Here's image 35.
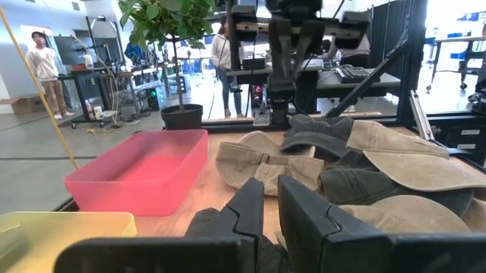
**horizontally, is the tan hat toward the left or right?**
Right.

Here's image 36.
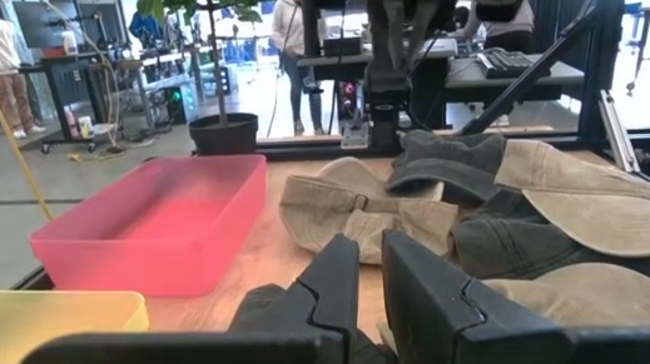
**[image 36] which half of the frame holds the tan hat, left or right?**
Right.

